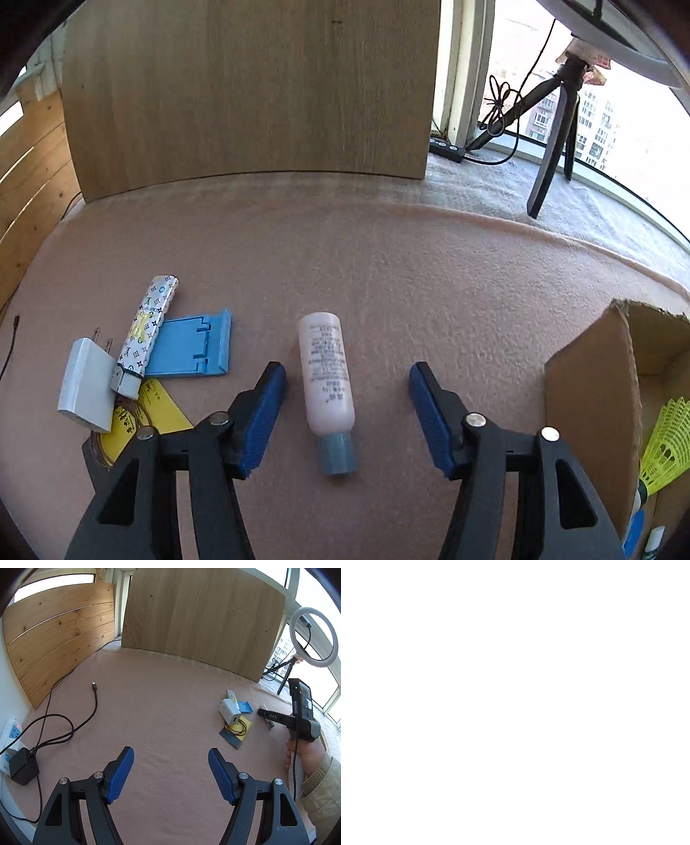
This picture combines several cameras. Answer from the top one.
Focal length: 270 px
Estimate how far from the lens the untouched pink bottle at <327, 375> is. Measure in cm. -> Roughly 11.2 centimeters from the viewpoint.
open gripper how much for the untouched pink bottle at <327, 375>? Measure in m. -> Looks like 0.021 meters.
